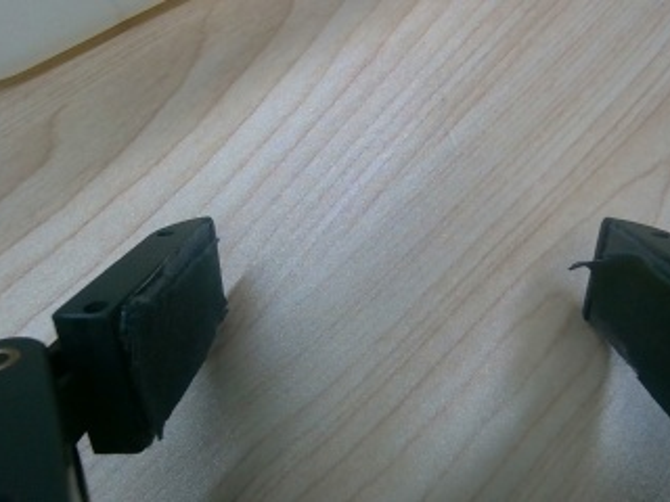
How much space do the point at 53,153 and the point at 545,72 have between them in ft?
0.447

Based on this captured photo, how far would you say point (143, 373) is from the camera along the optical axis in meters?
0.066

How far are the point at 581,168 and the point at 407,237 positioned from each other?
0.049 meters

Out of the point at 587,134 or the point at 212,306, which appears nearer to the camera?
the point at 212,306

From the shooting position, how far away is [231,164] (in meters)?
0.118

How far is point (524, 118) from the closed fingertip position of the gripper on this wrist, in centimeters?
5.4

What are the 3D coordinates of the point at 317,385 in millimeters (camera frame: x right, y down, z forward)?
(-3, 28, 93)

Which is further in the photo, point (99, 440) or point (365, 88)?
point (365, 88)

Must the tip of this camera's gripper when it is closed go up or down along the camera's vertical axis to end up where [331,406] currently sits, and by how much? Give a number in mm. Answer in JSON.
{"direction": "down", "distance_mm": 25}

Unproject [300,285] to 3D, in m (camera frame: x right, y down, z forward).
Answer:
(-0.008, 0.008, 0.103)

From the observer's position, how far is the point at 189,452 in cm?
9.0

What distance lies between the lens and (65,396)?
63 mm

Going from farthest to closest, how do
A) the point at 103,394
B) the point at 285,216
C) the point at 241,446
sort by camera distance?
the point at 285,216 → the point at 241,446 → the point at 103,394

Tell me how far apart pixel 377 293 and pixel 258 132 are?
0.180ft

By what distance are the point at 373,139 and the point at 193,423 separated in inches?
3.11

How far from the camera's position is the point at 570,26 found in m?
0.133

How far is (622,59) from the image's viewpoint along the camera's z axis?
0.126 m

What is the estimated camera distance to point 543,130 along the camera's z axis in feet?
0.383

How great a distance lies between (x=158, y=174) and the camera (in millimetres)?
118

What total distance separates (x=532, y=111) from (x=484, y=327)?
0.063 metres

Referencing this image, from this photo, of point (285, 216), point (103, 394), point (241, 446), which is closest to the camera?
point (103, 394)

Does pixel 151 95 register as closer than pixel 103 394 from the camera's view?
No

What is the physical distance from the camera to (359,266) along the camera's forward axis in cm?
10.4

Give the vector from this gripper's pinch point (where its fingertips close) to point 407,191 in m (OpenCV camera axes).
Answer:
(-0.001, -0.021, 0.000)

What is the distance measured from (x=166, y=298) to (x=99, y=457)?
0.128 ft

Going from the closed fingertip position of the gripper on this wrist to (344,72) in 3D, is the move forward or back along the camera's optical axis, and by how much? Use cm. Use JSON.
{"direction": "forward", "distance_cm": 1.8}

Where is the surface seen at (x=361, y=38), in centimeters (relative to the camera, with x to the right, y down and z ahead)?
(0.8, -6.4, 13.5)
